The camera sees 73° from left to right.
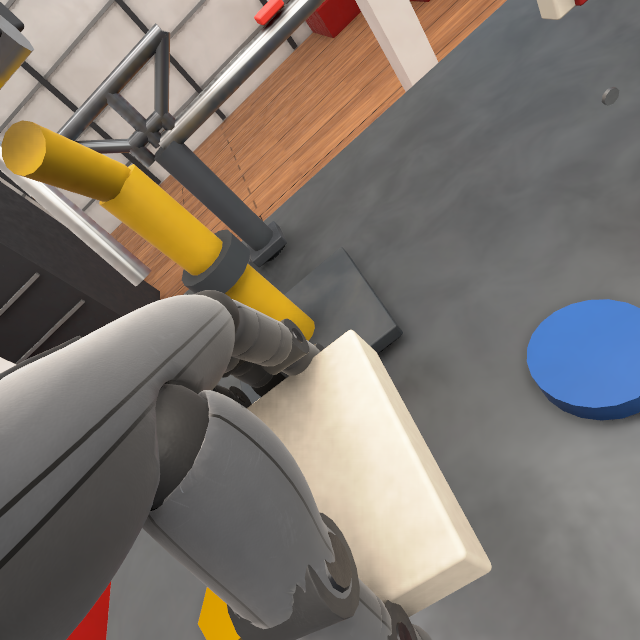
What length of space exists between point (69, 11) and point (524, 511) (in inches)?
197.44

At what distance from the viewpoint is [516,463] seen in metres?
0.256

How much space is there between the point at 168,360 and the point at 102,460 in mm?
29

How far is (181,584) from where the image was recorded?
36.2cm

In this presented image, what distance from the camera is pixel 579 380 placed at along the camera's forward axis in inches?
9.54

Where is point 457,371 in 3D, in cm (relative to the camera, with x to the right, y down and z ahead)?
(10.0, 3.7, 31.3)

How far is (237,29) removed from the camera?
4.148 m

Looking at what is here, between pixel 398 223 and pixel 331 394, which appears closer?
pixel 331 394

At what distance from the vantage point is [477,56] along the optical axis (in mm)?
529

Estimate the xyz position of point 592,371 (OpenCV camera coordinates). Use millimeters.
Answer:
(152, 29, 241)

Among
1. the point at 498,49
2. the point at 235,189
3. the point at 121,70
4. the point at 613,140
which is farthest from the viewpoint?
the point at 235,189

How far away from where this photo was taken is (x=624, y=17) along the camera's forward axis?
407mm

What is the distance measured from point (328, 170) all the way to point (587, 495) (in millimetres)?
501

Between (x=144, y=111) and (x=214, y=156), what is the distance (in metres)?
0.969

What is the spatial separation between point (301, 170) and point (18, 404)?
2.838 m

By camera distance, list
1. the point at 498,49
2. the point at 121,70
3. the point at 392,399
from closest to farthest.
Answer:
the point at 392,399 → the point at 121,70 → the point at 498,49

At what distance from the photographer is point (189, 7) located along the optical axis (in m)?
3.950

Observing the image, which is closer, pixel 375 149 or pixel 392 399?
pixel 392 399

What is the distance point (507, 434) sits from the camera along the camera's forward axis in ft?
0.879

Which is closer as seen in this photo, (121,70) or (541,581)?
(541,581)

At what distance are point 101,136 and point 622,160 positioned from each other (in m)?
5.015

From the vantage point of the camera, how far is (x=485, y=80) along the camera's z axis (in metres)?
0.491

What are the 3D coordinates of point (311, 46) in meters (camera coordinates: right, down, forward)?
(-0.081, -2.594, 4.097)
